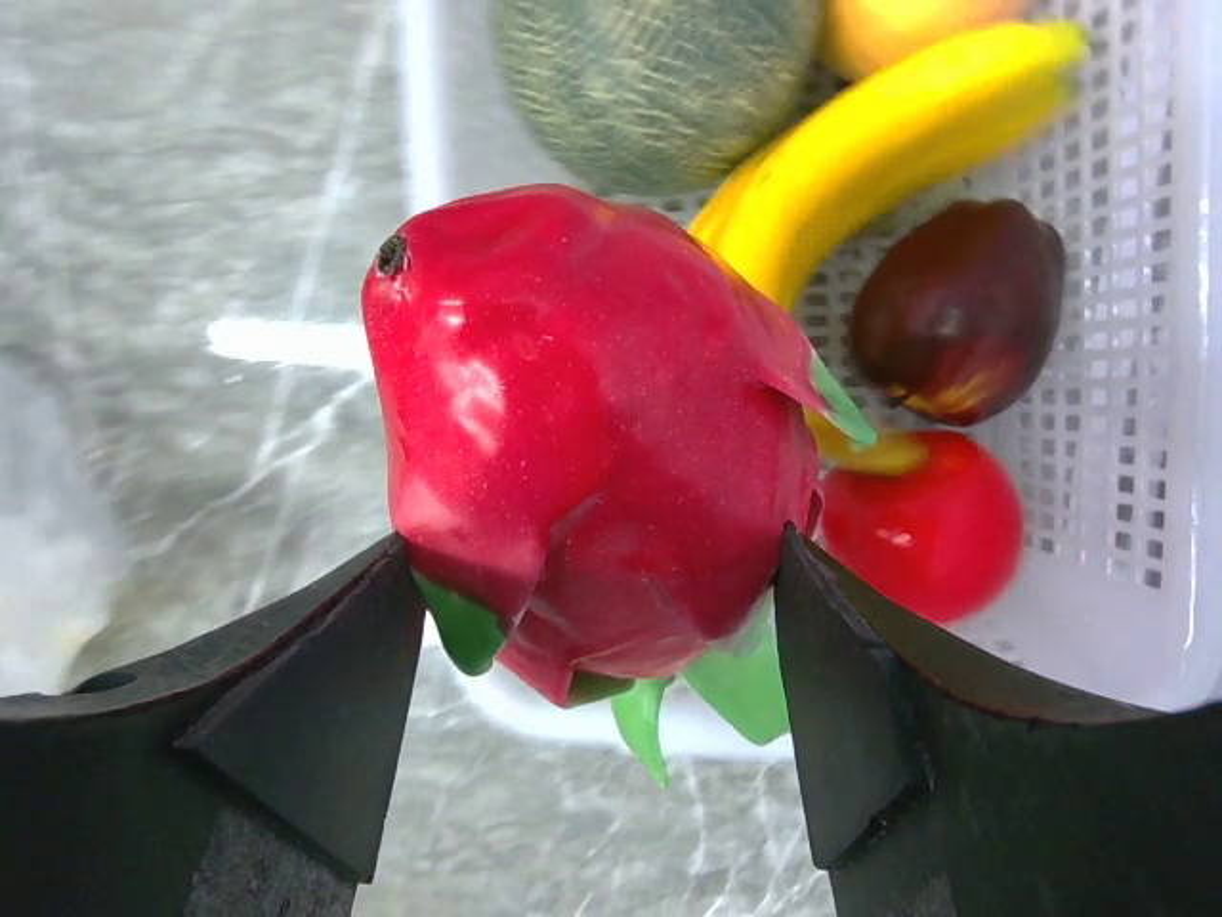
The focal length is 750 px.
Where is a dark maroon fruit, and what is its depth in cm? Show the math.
Position in the image: (955, 306)
Edge pixels: (896, 403), (1034, 215)
Span in the image = √((1034 − 896)² + (403 − 215)²) = 233 px
Real span ≈ 8.5 cm
Distance = focal length × real span / span in the image = 750 × 8.5 / 233 = 27.4 cm
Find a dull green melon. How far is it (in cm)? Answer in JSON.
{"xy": [659, 77], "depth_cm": 24.1}
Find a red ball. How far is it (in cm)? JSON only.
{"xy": [927, 526], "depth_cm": 27.7}
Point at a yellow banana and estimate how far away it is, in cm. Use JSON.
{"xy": [898, 144], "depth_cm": 25.5}
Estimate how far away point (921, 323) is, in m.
0.275
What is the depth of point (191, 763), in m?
0.067
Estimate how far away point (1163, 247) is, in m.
0.249
